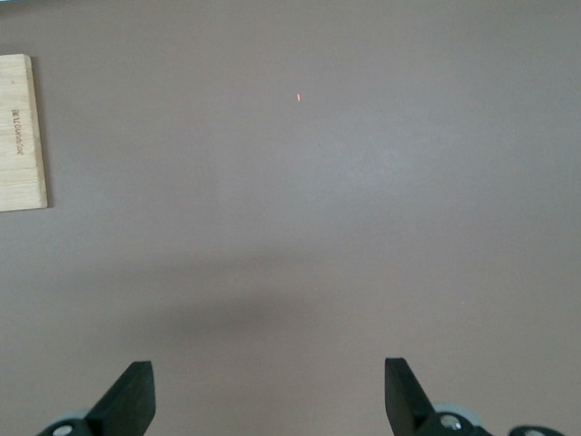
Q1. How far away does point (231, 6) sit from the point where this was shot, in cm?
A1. 61.9

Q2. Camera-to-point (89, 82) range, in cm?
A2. 63.3

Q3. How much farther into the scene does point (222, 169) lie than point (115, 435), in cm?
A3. 51.2

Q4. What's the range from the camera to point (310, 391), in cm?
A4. 64.1

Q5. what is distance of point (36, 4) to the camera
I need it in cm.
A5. 63.1

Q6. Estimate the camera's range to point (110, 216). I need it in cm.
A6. 64.1

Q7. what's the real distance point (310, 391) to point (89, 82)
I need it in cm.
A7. 61.5

